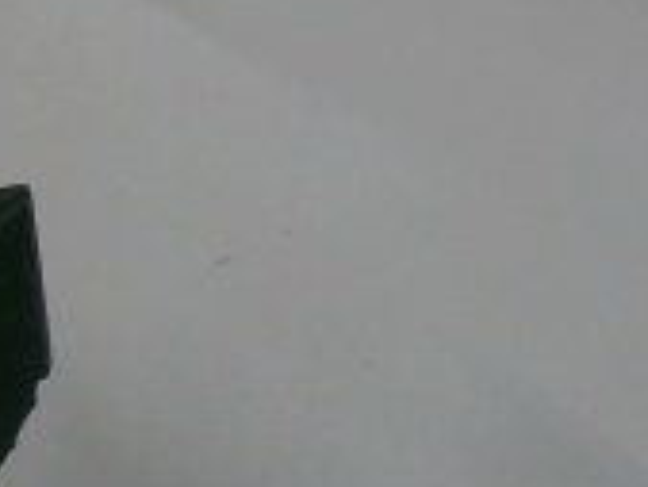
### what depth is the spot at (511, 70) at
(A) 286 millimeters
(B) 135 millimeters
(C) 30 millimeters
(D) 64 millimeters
(A)

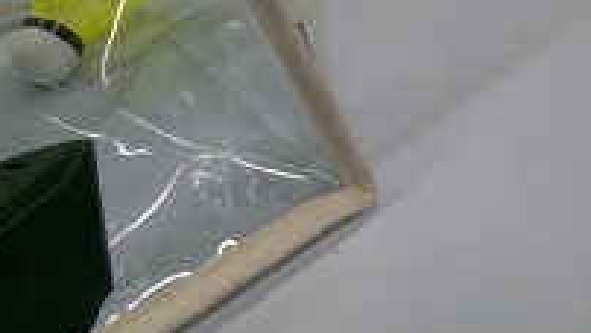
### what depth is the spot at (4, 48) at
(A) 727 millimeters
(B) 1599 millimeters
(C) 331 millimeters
(C)

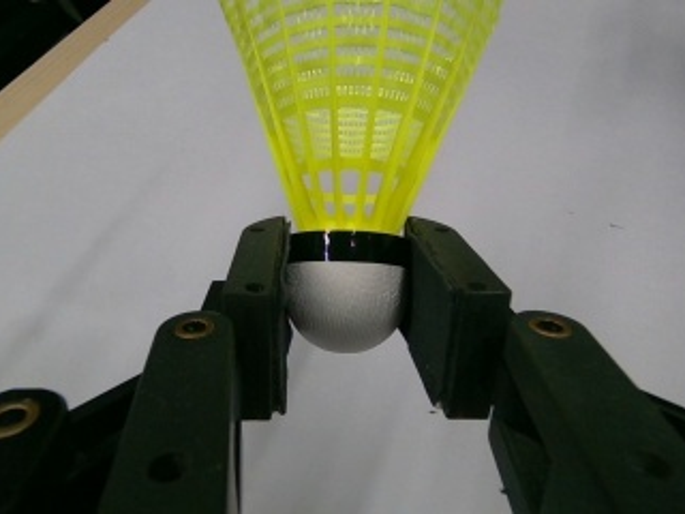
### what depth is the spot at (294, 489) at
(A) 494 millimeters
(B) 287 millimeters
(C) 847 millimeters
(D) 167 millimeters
(D)

